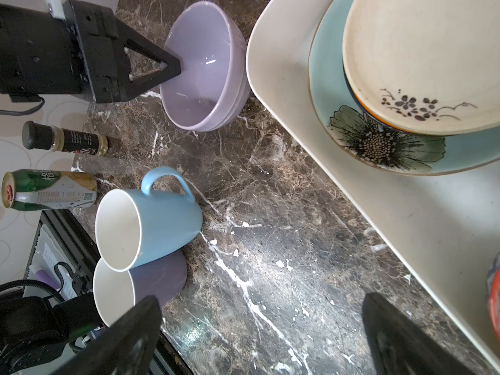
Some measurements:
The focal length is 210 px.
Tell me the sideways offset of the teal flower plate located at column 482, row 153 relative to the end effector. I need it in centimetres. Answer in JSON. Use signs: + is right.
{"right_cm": 17}
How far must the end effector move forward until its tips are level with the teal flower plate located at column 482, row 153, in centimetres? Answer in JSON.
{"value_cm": 9}
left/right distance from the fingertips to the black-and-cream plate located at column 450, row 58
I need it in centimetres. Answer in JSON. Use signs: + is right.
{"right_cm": 15}
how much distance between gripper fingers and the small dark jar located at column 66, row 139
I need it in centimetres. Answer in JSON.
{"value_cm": 44}
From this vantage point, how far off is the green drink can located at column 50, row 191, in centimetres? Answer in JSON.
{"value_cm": 35}
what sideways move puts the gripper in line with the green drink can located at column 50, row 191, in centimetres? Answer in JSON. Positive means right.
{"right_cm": -35}
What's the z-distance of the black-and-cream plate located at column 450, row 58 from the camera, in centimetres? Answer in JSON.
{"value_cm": 16}
